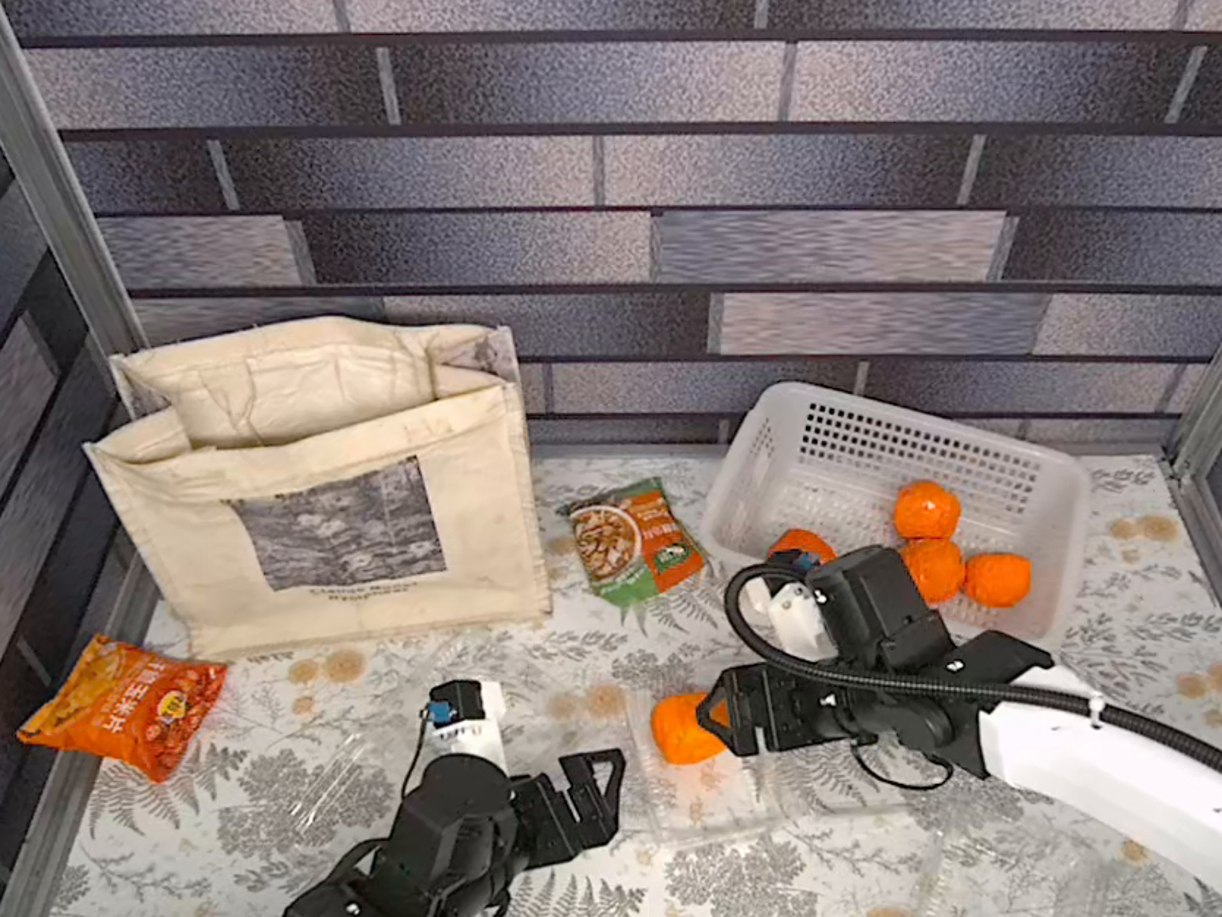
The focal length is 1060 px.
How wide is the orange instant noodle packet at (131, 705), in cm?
13.7
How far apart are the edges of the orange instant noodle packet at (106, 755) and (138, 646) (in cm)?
10.6
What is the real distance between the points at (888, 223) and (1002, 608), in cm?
40.2
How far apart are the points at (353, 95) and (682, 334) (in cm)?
40.7
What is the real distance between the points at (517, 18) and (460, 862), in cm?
69.0
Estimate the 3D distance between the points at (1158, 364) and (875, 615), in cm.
71.7
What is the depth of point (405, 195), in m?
1.027
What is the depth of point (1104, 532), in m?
1.167
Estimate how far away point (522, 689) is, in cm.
104.3
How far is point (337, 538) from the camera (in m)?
0.961
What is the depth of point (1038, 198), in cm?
104.1
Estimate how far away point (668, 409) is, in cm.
123.7
